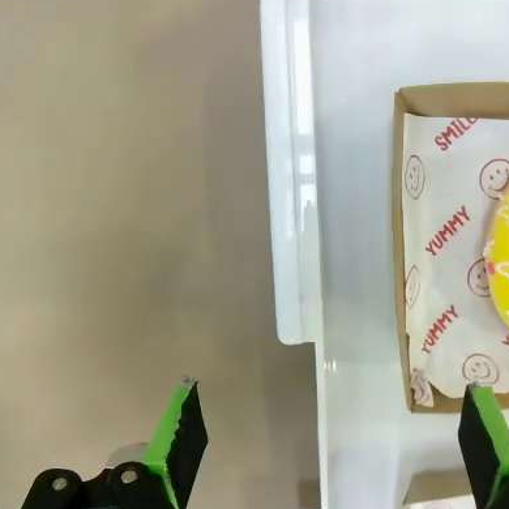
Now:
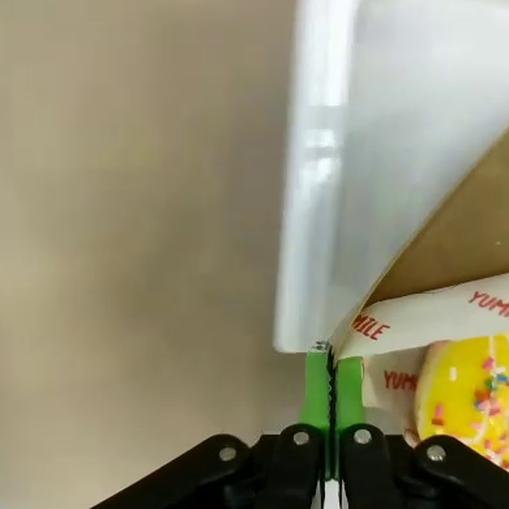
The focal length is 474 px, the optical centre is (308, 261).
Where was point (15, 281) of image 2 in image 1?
[19, 321]
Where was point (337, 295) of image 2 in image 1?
[336, 283]
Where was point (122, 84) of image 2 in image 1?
[99, 111]
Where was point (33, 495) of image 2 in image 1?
out of view
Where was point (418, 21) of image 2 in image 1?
[370, 5]
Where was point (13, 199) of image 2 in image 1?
[9, 239]
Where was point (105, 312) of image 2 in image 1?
[111, 338]
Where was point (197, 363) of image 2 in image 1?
[208, 376]
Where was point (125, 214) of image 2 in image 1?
[119, 236]
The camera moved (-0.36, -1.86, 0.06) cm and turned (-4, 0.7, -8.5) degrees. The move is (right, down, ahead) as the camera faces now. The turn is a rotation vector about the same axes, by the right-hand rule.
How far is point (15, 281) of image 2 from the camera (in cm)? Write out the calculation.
In image 1: (19, 321)
Lens distortion: too large to triangulate
Depth ≈ 23.8 cm
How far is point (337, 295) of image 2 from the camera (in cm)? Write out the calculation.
In image 1: (336, 283)
Lens distortion: small
Corrected for the turn = (336, 283) rotated by (4, -0.7, 8.5) degrees = (329, 253)
Shift in y = 253 - 295 = -42 px
Pixels from centre = 253 - 261 = -8 px
Depth = (focal length · move down - pixels from centre · move ahead) / shift = (474 · (-1.86) - (-8) · 0.06) / (-42) = (-881.64 - (-0.48)) / (-42) = -881.16 / (-42) = 21.0 cm
